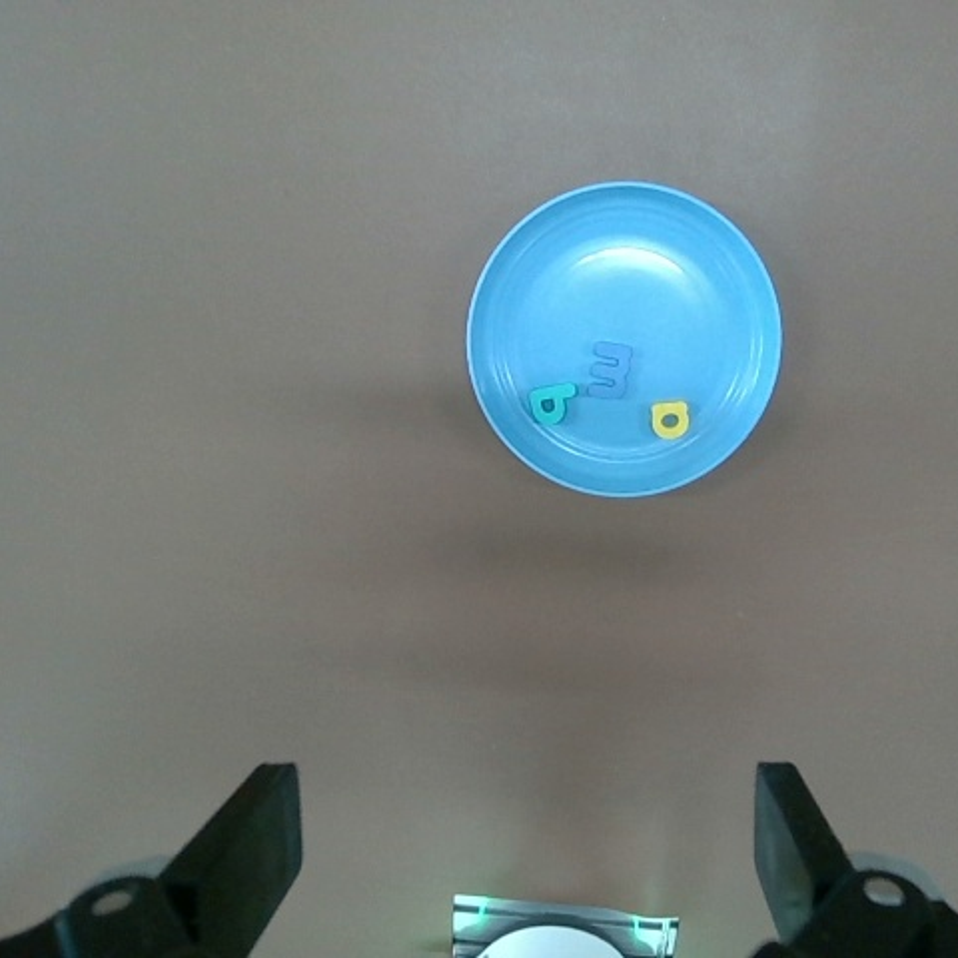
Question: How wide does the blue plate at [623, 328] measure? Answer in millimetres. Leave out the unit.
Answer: 196

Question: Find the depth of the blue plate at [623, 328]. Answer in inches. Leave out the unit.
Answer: 19.8

